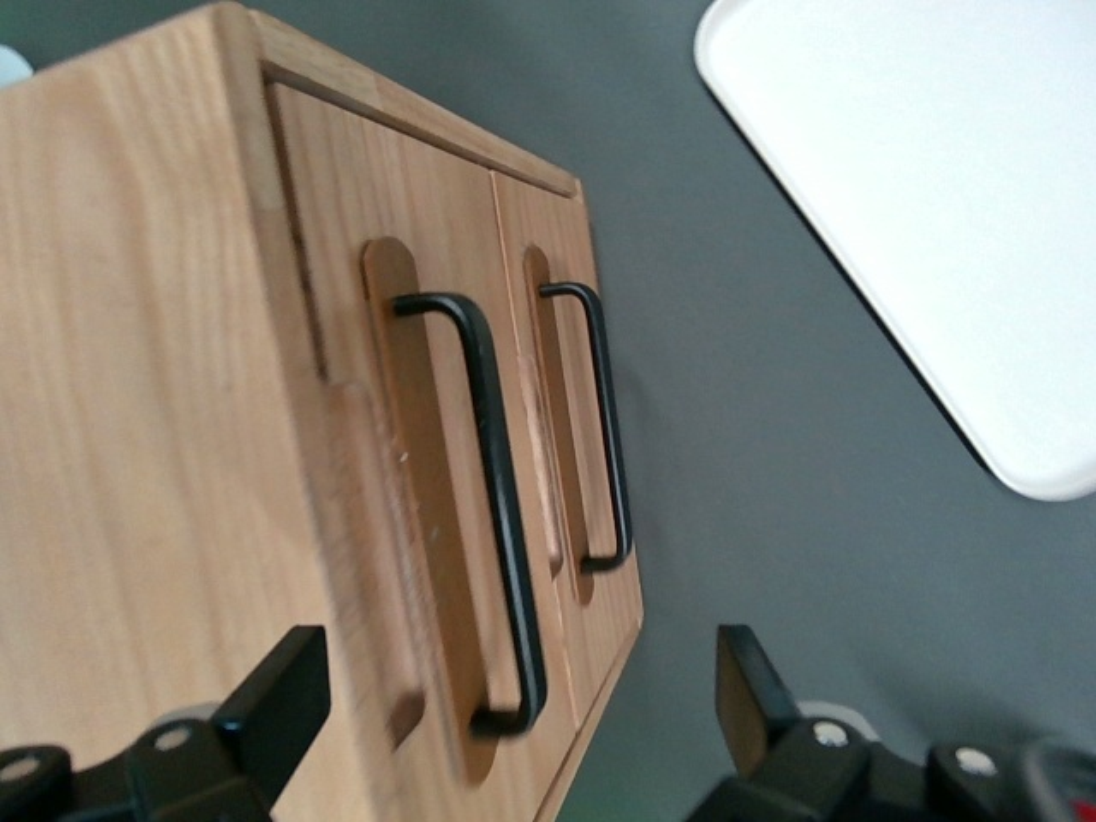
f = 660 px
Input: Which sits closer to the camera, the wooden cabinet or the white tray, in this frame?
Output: The wooden cabinet.
